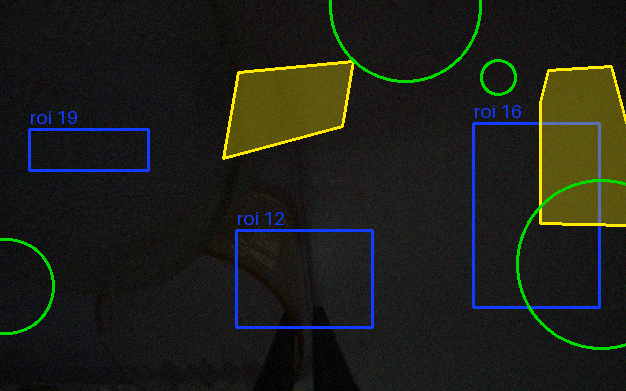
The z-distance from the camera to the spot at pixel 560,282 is 16.8 cm.
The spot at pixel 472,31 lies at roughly 12.5 cm from the camera.
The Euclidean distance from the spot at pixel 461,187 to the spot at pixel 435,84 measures 6.8 cm.
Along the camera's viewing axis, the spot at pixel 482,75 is 13.1 cm out.
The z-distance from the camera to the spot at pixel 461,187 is 15.2 cm.
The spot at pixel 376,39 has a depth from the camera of 12.9 cm.
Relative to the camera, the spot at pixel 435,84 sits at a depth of 13.4 cm.
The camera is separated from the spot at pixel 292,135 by 14.8 cm.
